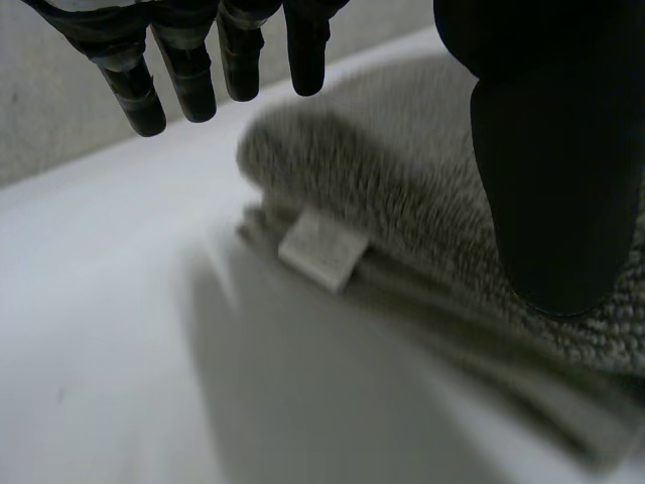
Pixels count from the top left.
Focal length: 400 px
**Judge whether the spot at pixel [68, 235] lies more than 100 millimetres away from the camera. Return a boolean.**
True

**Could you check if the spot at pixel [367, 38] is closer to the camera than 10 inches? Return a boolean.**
False

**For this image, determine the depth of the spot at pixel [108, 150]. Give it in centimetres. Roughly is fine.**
58 centimetres.

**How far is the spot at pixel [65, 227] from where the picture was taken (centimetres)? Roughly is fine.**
36 centimetres.

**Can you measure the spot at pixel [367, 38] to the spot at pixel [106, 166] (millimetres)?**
487 millimetres.

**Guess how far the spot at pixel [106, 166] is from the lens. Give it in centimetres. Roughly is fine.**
50 centimetres.

